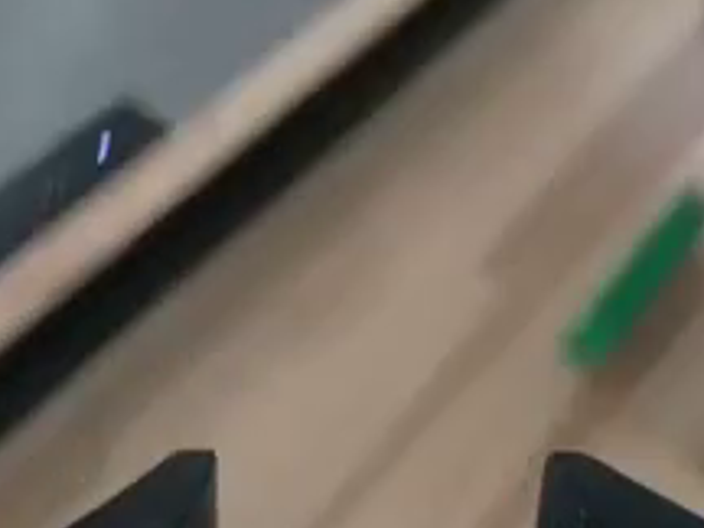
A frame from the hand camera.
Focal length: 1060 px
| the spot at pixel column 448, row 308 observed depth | 38.4 cm |
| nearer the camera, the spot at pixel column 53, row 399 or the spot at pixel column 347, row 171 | The spot at pixel column 53, row 399 |
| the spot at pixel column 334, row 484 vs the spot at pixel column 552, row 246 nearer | The spot at pixel column 334, row 484 |
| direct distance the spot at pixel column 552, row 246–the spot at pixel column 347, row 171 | 8.3 cm |
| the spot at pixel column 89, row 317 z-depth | 34.8 cm |
